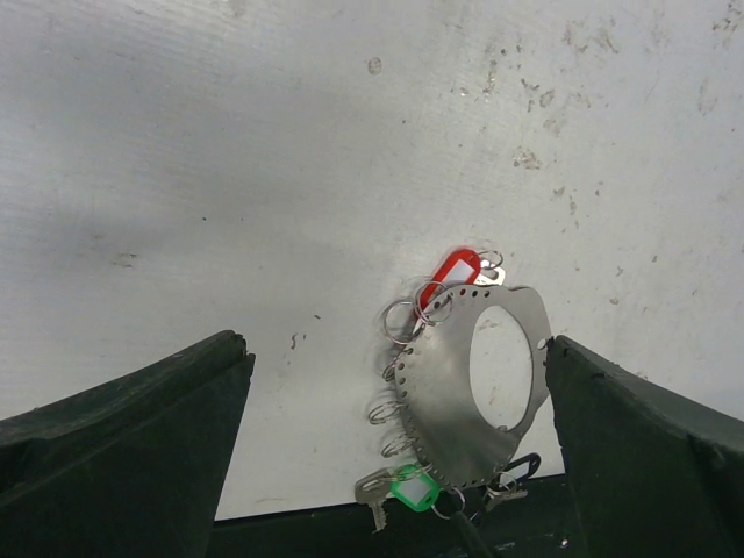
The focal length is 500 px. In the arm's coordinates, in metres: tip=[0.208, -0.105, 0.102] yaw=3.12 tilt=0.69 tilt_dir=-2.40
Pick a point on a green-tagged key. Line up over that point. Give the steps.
Green-tagged key: pixel (413, 488)
Where the gripper would land: (293, 245)
Gap right in the picture ≈ 0.061 m
Gap up in the picture ≈ -0.180 m
Picture right, in the arm's axes = (cos(yaw), sin(yaw)) = (cos(3.12), sin(3.12)) = (-1.000, 0.022)
Picture up, in the arm's axes = (-sin(yaw), cos(yaw)) = (-0.022, -1.000)
Move = gap right × picture right + gap up × picture up = 0.061 × (-1.000, 0.022) + (-0.180) × (-0.022, -1.000) = (-0.057, 0.181) m
New position = tip + move = (0.208, -0.105) + (-0.057, 0.181) = (0.151, 0.076) m
Distance to move = √((-0.057)² + 0.181²) = 0.190 m
Already lined up (within 0.02 m)? 0.190 ≥ 0.02, so no
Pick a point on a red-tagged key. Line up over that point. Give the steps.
Red-tagged key: pixel (457, 272)
Where the gripper would land: (293, 245)
Gap right in the picture ≈ 0.088 m
Gap up in the picture ≈ -0.031 m
Picture right, in the arm's axes = (cos(yaw), sin(yaw)) = (cos(3.12), sin(3.12)) = (-1.000, 0.022)
Picture up, in the arm's axes = (-sin(yaw), cos(yaw)) = (-0.022, -1.000)
Move = gap right × picture right + gap up × picture up = 0.088 × (-1.000, 0.022) + (-0.031) × (-0.022, -1.000) = (-0.087, 0.033) m
New position = tip + move = (0.208, -0.105) + (-0.087, 0.033) = (0.121, -0.072) m
Distance to move = √((-0.087)² + 0.033²) = 0.093 m
Already lined up (within 0.02 m)? 0.093 ≥ 0.02, so no
